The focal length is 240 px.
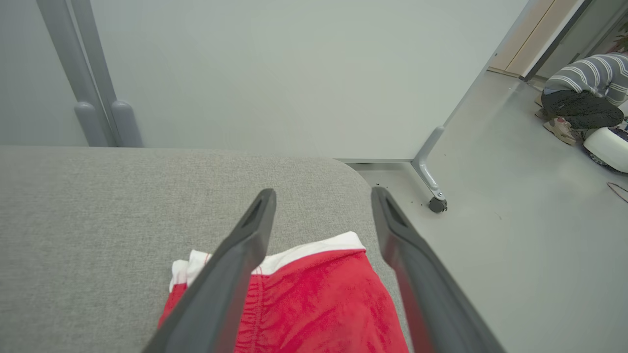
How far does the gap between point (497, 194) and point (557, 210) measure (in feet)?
1.061

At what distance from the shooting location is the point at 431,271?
0.068 metres

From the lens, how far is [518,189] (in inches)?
42.45

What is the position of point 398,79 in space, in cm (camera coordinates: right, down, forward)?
(22.2, -25.2, 62.5)

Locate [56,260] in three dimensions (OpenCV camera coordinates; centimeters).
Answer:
(-17.9, 5.9, 15.9)

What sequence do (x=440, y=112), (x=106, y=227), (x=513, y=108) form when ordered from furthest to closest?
(x=513, y=108) > (x=440, y=112) > (x=106, y=227)

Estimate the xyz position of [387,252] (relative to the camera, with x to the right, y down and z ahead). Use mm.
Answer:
(27, 28, 86)

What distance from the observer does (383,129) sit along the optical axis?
743mm

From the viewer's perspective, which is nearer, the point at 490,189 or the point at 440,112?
the point at 440,112

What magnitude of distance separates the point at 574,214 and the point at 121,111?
173.3 cm

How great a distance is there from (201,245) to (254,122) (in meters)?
0.458

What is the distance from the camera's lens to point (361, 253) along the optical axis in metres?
0.199

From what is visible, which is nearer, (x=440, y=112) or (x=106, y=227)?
(x=106, y=227)

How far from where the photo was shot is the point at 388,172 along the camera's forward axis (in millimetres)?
923

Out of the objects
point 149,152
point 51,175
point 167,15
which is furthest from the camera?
point 167,15

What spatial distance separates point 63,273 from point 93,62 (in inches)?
17.80

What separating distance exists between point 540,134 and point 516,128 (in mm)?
242

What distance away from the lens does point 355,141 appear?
75.1 cm

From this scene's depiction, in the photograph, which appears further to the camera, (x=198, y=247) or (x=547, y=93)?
(x=547, y=93)

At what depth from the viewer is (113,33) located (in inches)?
15.99

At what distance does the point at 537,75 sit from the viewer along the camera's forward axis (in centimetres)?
300.8

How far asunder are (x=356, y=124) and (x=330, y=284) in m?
0.589

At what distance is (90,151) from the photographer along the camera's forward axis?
250mm
